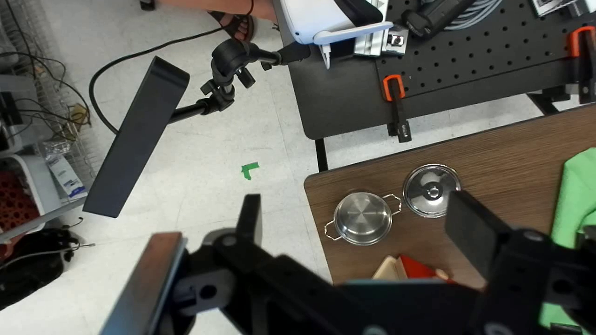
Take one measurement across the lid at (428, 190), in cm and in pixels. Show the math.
Actual size ≈ 9.8 cm
Opposite edges: (415, 212), (445, 165)
Size in the image = √((445 - 415)² + (212 - 165)²) = 56 px
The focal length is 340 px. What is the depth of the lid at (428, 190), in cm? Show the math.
Distance = focal length · actual size / size in the image = 340 · 9.8 / 56 = 59.5 cm
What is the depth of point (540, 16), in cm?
51.8
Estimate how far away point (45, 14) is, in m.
1.46
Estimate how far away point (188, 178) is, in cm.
149.3
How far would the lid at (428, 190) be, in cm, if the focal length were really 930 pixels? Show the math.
Distance = focal length · actual size / size in the image = 930 · 9.8 / 56 = 162.8 cm
